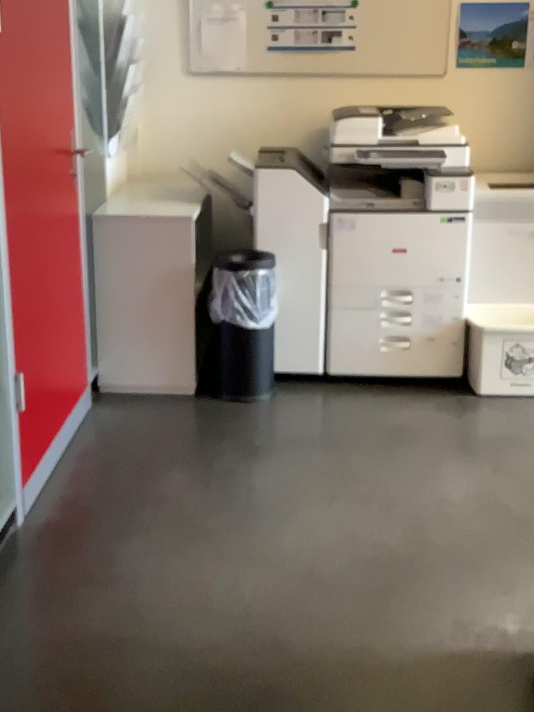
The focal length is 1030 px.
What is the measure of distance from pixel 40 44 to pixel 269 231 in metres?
1.35

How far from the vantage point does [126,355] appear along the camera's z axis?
4.29 metres

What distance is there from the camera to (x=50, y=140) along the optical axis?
11.2ft

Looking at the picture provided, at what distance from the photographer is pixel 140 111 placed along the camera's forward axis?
15.6 ft

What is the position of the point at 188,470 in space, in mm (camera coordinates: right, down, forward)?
(-278, 404, 3678)

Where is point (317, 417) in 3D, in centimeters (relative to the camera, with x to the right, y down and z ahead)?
(20, 25, 417)

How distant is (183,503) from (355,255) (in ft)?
4.63

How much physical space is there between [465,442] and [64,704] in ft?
6.58

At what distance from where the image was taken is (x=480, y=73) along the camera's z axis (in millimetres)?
4673

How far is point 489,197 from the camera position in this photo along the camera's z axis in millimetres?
4352

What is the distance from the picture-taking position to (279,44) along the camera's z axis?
184 inches

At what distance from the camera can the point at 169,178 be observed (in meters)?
4.72

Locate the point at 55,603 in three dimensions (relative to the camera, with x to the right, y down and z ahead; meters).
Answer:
(-0.58, 0.68, 2.84)

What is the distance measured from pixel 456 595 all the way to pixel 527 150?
8.45 ft

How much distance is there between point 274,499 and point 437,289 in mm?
1355

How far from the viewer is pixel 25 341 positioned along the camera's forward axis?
3.39 meters

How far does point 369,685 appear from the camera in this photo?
8.33 ft
